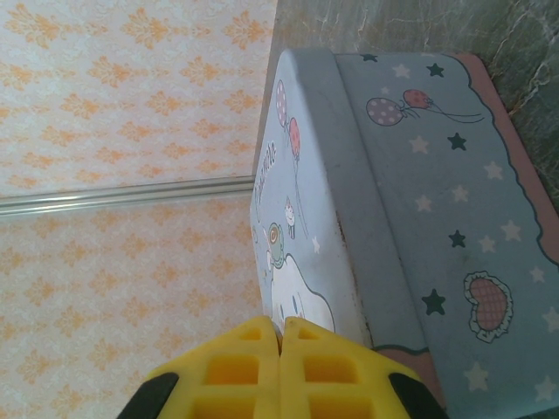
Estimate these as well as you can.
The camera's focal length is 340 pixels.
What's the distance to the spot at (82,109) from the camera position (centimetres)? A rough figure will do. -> It's about 53cm away.
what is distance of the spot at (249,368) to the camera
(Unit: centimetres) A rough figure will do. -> Roughly 7cm.
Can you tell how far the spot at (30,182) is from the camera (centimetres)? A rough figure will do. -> Approximately 69cm.
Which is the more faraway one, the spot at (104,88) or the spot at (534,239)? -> The spot at (104,88) is further away.
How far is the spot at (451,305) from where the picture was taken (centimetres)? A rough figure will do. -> Estimated at 9cm.
